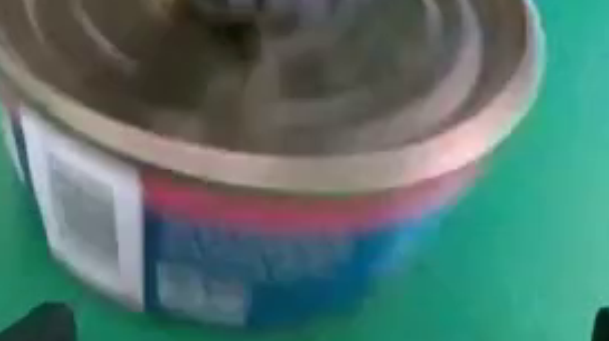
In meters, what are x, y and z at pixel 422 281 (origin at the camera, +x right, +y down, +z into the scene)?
(0.022, 0.021, 0.138)

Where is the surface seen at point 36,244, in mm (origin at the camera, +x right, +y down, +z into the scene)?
(-48, 13, 126)

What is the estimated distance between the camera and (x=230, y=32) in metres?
0.116

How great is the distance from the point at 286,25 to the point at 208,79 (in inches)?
0.76

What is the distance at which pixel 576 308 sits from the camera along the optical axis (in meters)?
0.141

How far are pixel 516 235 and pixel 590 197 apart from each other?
2.4 cm

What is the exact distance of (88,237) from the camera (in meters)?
0.110

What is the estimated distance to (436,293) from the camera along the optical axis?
13.7 cm

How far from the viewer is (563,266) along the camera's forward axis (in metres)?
0.148

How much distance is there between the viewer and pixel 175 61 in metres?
0.108

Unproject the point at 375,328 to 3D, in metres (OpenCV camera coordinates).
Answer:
(0.013, 0.028, 0.129)

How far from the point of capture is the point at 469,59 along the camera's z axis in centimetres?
11.7

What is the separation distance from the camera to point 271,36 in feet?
0.383

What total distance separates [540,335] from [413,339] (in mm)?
25

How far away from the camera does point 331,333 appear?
0.415 ft
